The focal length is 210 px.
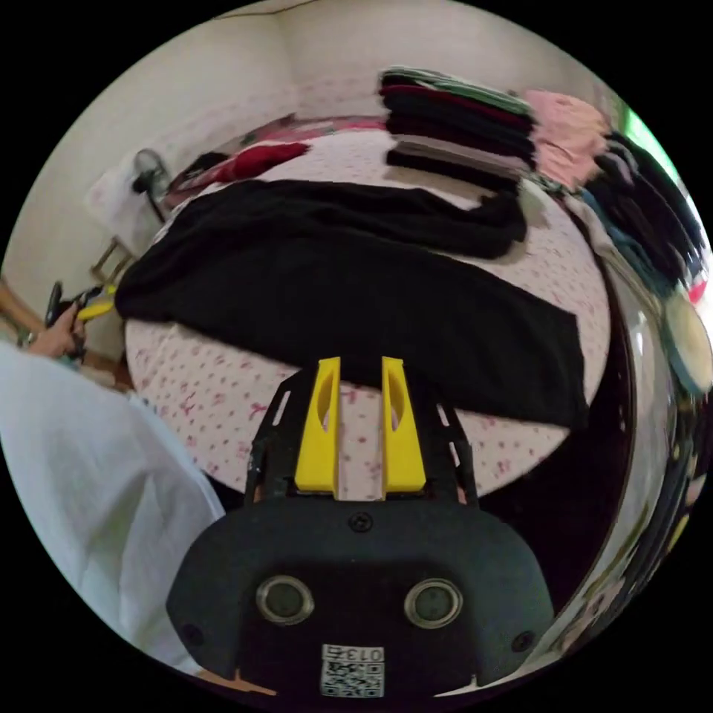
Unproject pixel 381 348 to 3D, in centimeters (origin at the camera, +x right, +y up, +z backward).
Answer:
(2.4, 1.3, -21.1)

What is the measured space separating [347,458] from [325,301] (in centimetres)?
17.1

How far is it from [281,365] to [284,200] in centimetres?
35.1

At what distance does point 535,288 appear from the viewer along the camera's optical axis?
0.231 m

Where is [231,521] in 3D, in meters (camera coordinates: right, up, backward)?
(-0.035, -0.044, -0.042)

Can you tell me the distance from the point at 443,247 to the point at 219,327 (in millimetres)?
331

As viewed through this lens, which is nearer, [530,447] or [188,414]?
[530,447]

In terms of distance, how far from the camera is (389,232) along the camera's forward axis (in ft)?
0.886

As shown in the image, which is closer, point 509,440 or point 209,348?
point 509,440

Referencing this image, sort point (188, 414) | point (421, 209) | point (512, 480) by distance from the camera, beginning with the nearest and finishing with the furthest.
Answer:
point (512, 480)
point (188, 414)
point (421, 209)

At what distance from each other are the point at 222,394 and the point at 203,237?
13.14 inches

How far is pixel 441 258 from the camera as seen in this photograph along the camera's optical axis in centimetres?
24.2

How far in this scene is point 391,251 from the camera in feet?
0.824

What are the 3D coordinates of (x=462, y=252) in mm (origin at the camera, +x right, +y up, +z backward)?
(151, 158, -255)

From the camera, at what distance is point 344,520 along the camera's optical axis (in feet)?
0.147

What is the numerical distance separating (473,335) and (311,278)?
205 mm

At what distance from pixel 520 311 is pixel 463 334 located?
0.098 meters

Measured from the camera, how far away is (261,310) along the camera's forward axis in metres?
0.241

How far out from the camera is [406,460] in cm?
6.6

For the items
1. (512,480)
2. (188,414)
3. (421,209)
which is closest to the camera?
(512,480)

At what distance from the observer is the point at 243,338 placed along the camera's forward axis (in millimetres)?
232

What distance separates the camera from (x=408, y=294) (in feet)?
0.756

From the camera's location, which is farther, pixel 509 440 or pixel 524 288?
pixel 524 288
